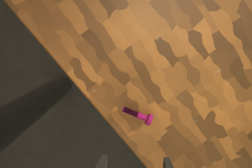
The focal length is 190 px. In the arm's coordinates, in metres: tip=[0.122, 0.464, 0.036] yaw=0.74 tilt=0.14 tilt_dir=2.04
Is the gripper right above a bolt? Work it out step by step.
Bolt: at (139, 115)
Spot straight below the gripper: (134, 116)
Error right in the picture ~ 0.005 m
Error up in the picture ~ 0.005 m
Picture right, in the arm's axes = (cos(yaw), sin(yaw)) = (cos(0.74), sin(0.74)) = (0.738, 0.674)
Picture up, in the arm's axes = (-sin(yaw), cos(yaw)) = (-0.674, 0.738)
Move = error right * picture right + error up * picture up = 0.005 * (0.738, 0.674) + 0.005 * (-0.674, 0.738) = (0.000, 0.007) m
Target = tip + move = (0.122, 0.464) + (0.000, 0.007) = (0.122, 0.471) m
Distance to move = sqrt(0.000**2 + 0.007**2) = 0.007 m
Lined up (within 0.02 m)? 0.007 < 0.02, so yes
